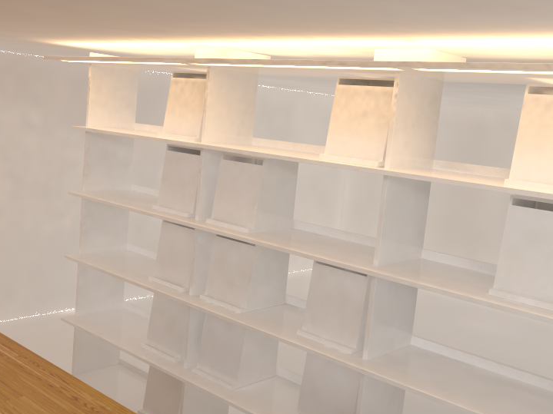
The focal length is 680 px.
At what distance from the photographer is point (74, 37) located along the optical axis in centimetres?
289

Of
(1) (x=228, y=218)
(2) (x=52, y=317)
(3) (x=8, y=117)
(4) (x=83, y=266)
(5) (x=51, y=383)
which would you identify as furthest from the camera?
(2) (x=52, y=317)

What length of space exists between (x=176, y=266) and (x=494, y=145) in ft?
13.6

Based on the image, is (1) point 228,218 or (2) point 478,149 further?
(2) point 478,149

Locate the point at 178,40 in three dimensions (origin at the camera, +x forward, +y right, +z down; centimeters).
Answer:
(263, -38, -65)

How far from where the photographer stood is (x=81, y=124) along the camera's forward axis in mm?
4855

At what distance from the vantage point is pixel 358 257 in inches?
94.9

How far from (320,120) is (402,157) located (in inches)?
184

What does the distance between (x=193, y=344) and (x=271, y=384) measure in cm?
39

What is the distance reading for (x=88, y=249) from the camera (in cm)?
352

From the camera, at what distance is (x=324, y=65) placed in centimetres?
221

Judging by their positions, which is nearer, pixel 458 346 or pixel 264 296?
pixel 264 296

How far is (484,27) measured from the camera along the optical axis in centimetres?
166

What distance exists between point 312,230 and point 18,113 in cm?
259

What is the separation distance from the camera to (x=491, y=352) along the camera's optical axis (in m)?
5.05

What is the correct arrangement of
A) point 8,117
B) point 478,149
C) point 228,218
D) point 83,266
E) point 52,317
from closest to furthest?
point 228,218 < point 83,266 < point 8,117 < point 52,317 < point 478,149

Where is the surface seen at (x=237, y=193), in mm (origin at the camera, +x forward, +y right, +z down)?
(2776, -160, -53)

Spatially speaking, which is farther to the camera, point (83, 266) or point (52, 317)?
point (52, 317)

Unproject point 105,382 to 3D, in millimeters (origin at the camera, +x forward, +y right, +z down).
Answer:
(3534, -891, 915)

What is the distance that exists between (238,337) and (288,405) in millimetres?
343

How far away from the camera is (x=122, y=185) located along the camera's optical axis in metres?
3.62

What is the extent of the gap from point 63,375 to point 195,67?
1.39 metres

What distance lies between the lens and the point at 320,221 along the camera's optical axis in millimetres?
7187
